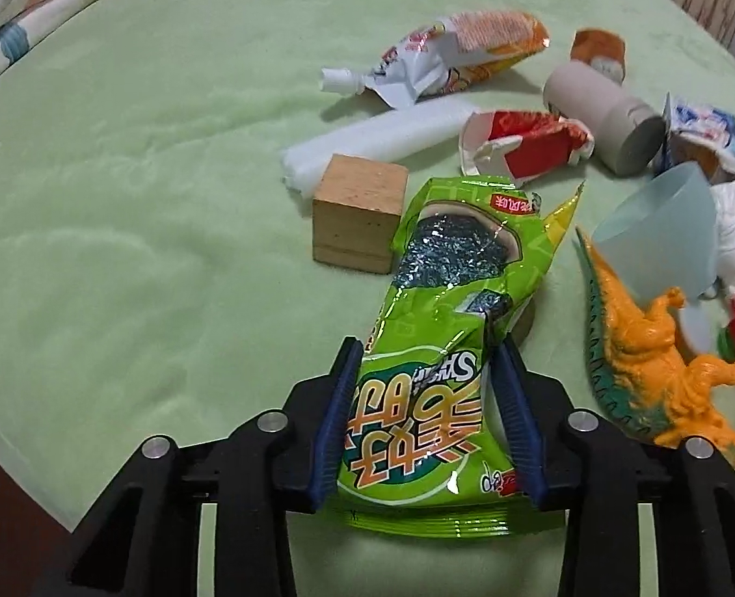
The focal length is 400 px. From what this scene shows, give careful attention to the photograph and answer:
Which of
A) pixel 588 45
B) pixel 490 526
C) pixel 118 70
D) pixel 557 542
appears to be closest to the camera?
pixel 490 526

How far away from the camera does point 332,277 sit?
172 mm

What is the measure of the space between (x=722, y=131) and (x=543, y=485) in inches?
9.31

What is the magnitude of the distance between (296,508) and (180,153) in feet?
0.765

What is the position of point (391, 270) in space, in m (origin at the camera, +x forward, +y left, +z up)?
(0.172, -0.010, 0.012)

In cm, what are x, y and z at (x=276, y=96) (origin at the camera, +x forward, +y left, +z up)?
(26.0, 7.1, 14.3)

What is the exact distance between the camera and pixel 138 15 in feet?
1.571

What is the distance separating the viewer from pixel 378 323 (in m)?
0.109

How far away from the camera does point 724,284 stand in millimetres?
144

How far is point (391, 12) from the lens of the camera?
1.169ft

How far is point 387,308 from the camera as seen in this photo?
4.31 inches

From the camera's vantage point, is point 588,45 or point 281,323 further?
point 588,45

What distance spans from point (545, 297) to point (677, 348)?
0.206ft

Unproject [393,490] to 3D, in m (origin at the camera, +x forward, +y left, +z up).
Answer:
(0.088, -0.005, -0.046)

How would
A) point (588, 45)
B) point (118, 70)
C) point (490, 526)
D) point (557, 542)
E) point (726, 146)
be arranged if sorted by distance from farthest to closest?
1. point (118, 70)
2. point (588, 45)
3. point (726, 146)
4. point (557, 542)
5. point (490, 526)

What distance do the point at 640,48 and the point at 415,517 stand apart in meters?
0.516

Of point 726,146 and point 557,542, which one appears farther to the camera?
point 726,146

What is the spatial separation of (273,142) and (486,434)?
0.679 ft

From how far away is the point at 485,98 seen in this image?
0.246 metres

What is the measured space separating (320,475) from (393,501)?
0.92 inches

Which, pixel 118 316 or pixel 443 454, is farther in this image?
pixel 118 316

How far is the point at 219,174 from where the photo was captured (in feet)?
0.700

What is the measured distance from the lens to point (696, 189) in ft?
0.368
